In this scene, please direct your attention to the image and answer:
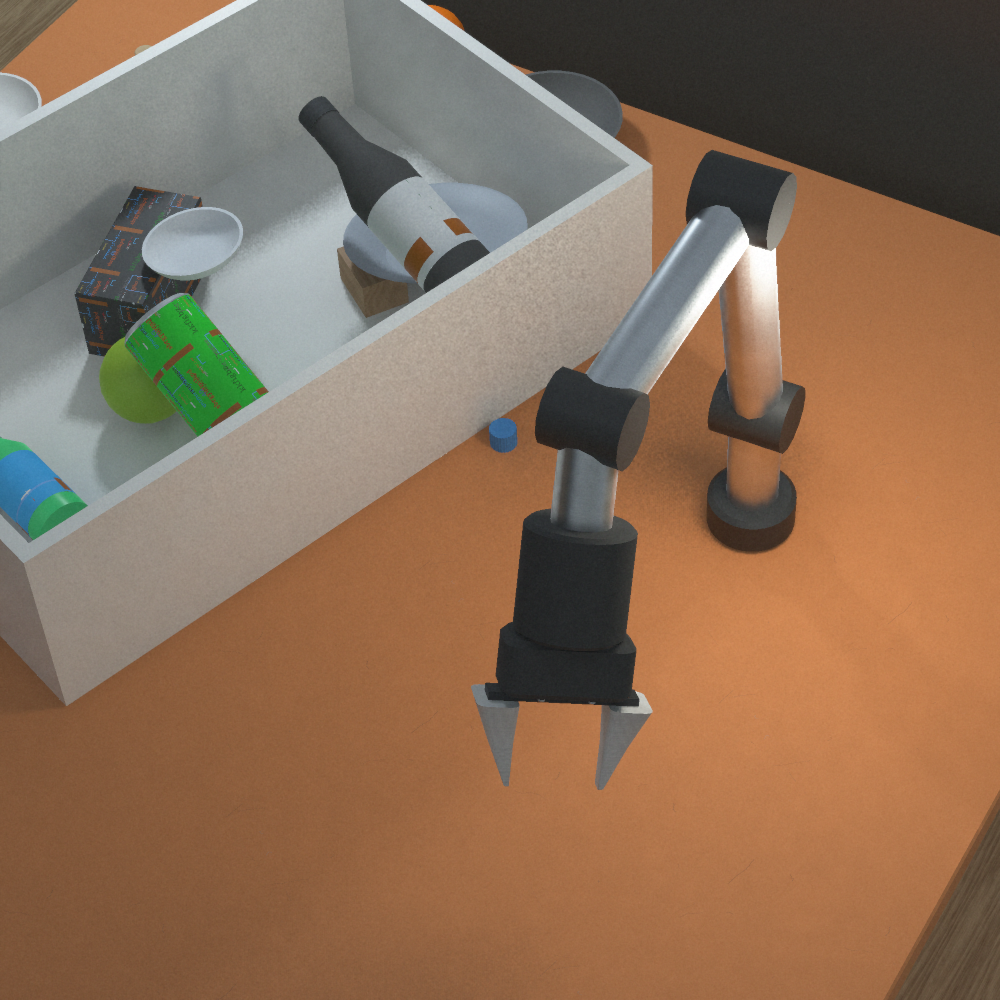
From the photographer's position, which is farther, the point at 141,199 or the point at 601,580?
the point at 141,199

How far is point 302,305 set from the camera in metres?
2.112

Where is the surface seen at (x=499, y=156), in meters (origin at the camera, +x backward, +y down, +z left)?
(-2.121, -0.295, 0.000)

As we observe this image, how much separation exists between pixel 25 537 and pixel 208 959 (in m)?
0.420

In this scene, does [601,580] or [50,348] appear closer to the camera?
[601,580]

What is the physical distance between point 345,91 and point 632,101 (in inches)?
13.20

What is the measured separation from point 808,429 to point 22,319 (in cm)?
67.7

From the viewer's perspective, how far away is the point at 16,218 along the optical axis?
207.5cm

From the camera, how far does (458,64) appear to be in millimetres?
2091

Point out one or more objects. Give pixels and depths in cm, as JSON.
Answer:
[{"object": "bowl", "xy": [193, 243], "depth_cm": 206.0}, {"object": "can", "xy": [192, 363], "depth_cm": 191.9}]

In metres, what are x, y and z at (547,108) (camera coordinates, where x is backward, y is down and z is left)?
(-2.015, -0.320, -0.039)

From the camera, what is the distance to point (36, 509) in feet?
6.279

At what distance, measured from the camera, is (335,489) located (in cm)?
192.3

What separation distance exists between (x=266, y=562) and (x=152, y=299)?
0.872 feet

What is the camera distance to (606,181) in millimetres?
1951

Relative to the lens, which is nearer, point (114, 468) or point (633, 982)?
point (633, 982)

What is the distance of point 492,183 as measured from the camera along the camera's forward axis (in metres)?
2.156

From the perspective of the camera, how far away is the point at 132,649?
1.865 m
